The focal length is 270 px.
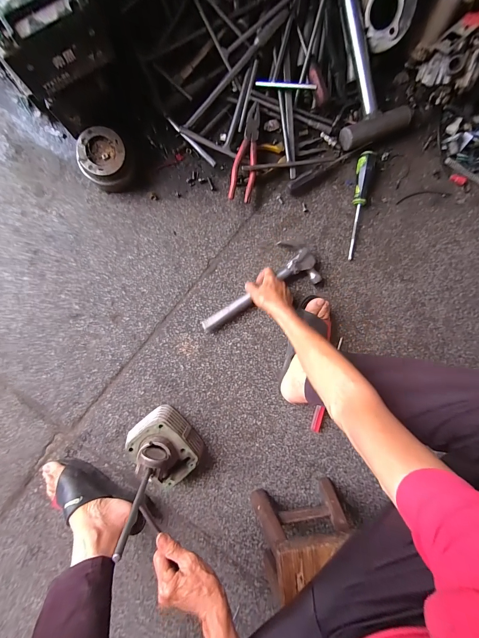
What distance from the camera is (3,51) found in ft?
1.211

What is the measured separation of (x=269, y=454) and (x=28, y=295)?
63.9 cm

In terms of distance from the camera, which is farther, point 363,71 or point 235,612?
point 235,612

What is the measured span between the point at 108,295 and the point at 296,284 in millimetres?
418

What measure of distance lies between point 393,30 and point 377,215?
332 millimetres

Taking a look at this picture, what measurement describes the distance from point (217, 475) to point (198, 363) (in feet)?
0.878

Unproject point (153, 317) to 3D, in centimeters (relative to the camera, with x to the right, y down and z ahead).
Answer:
(-18.9, -0.3, 60.0)

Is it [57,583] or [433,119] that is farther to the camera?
[433,119]

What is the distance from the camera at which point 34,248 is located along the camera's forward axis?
572 mm

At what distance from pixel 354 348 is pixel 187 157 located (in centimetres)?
56.7

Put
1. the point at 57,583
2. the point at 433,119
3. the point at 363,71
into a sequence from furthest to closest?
the point at 433,119
the point at 363,71
the point at 57,583

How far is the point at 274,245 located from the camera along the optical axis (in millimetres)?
616

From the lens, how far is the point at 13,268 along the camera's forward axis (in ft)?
1.883

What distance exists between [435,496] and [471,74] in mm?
777

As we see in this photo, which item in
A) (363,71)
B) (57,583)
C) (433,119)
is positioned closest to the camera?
(57,583)

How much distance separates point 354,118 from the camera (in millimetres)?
604

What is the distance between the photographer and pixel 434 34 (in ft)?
1.717

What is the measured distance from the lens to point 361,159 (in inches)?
23.38

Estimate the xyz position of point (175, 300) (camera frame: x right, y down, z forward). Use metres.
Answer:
(-0.141, -0.041, 0.603)

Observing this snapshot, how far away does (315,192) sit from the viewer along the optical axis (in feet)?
2.009

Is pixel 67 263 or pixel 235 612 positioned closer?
pixel 67 263

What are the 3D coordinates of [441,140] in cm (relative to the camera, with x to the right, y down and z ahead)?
(46.1, -40.8, 62.5)

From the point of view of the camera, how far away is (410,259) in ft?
2.114
